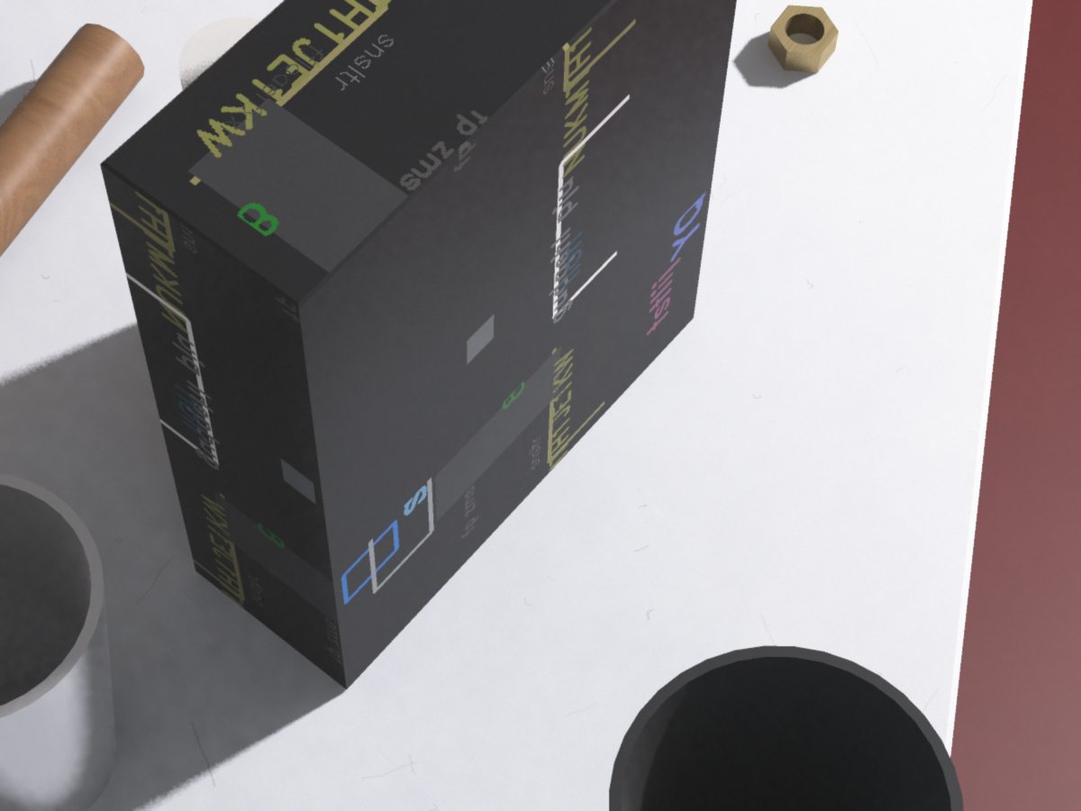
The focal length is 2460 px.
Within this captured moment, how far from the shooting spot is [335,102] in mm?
542

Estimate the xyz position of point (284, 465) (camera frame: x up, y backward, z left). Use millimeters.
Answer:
(-14, -591, 62)

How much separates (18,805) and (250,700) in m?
0.08

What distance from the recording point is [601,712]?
27.09 inches

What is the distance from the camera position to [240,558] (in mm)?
669

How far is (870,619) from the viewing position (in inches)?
27.71

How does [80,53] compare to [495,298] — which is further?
[80,53]

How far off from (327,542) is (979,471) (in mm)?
220

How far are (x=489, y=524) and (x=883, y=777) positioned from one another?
14.6 centimetres

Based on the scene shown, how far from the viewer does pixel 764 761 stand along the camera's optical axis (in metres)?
0.64

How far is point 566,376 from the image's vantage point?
26.98 inches

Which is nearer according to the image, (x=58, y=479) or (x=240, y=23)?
(x=240, y=23)

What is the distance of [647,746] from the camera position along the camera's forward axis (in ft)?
1.98

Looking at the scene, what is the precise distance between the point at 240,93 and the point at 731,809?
9.64 inches

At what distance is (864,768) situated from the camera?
0.63m

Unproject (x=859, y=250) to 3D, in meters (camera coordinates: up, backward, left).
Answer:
(0.048, -0.767, -0.100)

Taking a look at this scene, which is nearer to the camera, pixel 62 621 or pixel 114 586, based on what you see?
pixel 62 621
